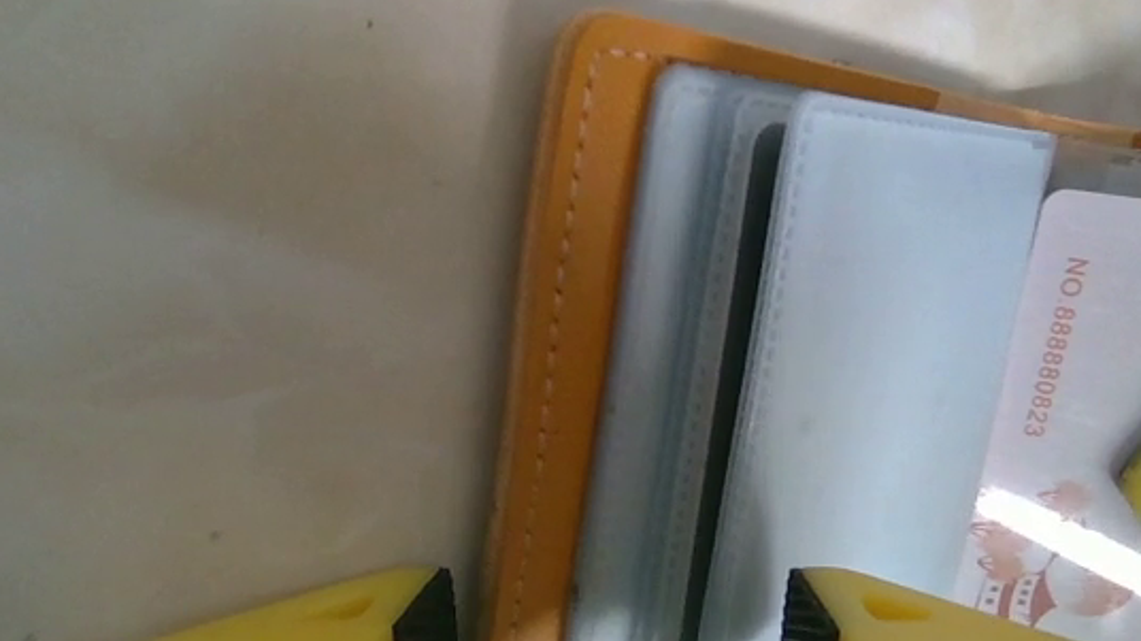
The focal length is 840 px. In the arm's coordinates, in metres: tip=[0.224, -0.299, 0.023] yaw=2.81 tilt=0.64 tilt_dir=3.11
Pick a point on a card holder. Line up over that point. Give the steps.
Card holder: at (907, 207)
Where the gripper would land: (619, 604)
Error right in the image ≈ 0.036 m
Error up in the image ≈ 0.043 m
Image right, in the arm's axes = (cos(yaw), sin(yaw)) = (cos(2.81), sin(2.81)) = (-0.946, 0.326)
Image up, in the arm's axes = (-sin(yaw), cos(yaw)) = (-0.326, -0.946)
Move = error right × image right + error up × image up = 0.036 × (-0.946, 0.326) + 0.043 × (-0.326, -0.946) = (-0.048, -0.029) m
Target = tip + move = (0.224, -0.299) + (-0.048, -0.029) = (0.176, -0.328) m
Length of the move = √((-0.048)² + (-0.029)²) = 0.056 m
Lined up already (within 0.02 m)? 0.056 ≥ 0.02, so no
